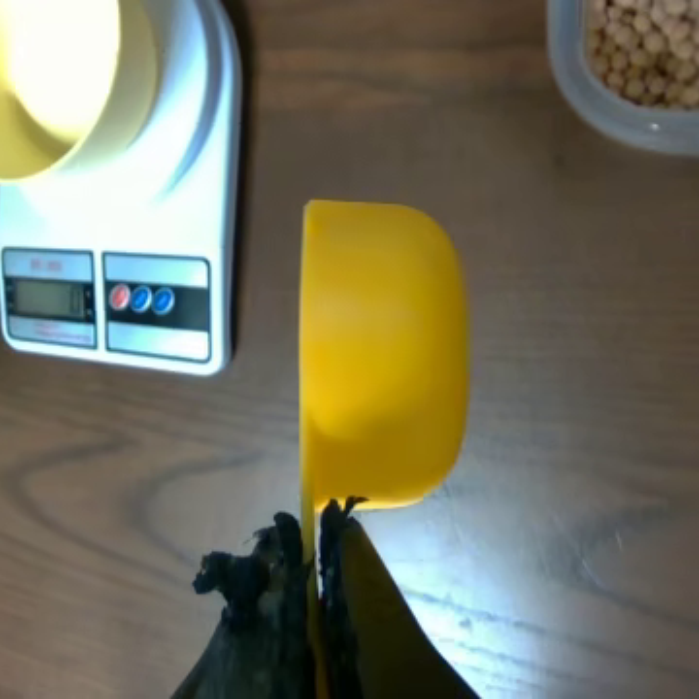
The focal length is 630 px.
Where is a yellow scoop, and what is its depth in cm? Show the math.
Pixel: (383, 301)
Edges: (384, 206), (384, 505)
Size in pixels = 505 - 206 = 299 px
Physical size ≈ 4.9 cm
Depth = focal length · physical size / size in pixels = 630 · 4.9 / 299 = 10.3 cm
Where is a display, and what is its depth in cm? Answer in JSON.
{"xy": [51, 299], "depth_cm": 36.2}
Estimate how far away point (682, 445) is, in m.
0.265
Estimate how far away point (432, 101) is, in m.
0.294
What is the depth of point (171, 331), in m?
0.335
